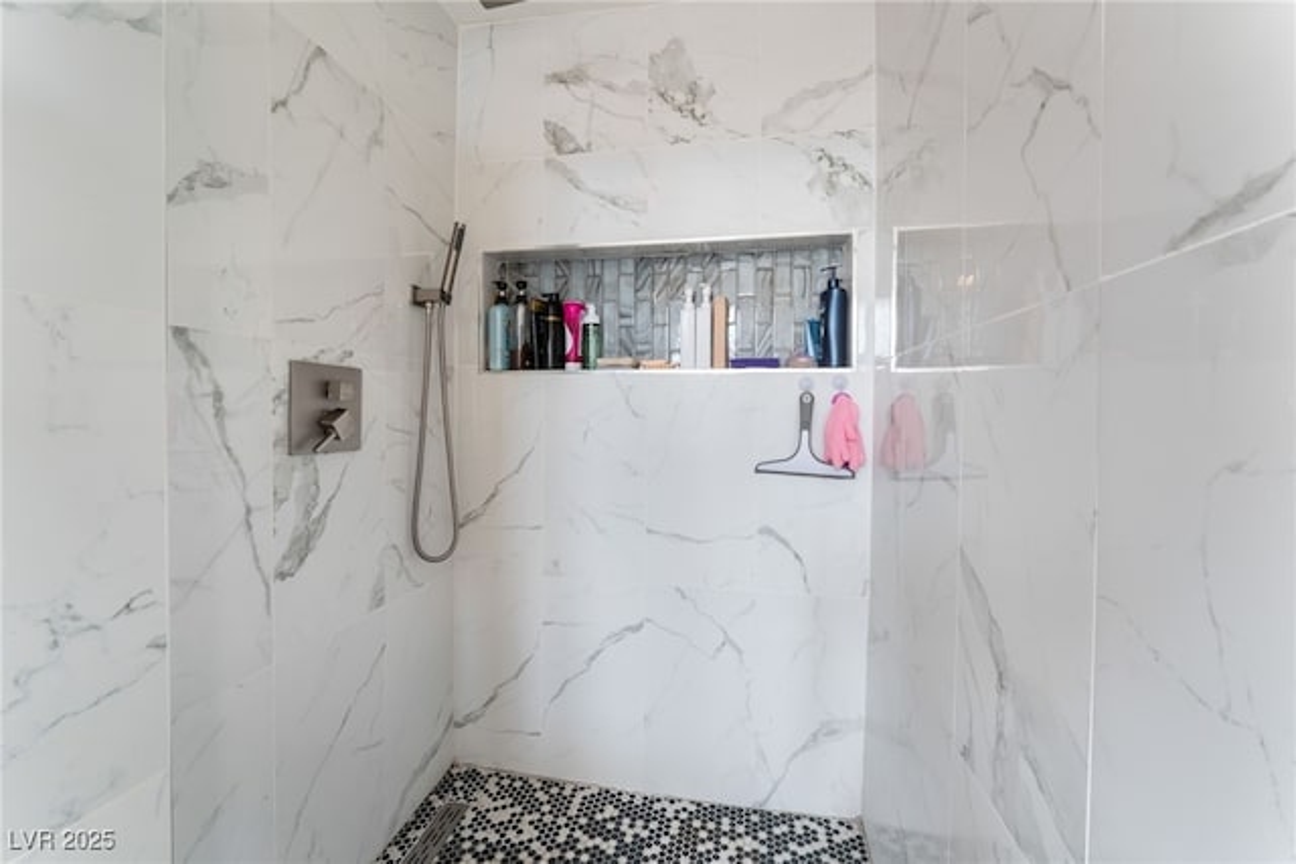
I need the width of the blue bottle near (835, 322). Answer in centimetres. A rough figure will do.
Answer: 7
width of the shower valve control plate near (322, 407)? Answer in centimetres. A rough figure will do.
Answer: 18
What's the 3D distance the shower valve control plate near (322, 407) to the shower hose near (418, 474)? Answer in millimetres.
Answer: 295
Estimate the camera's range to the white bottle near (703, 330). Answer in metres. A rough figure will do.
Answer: 1.62
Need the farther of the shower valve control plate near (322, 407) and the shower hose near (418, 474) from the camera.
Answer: shower hose
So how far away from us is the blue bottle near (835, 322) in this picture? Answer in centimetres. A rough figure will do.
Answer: 155
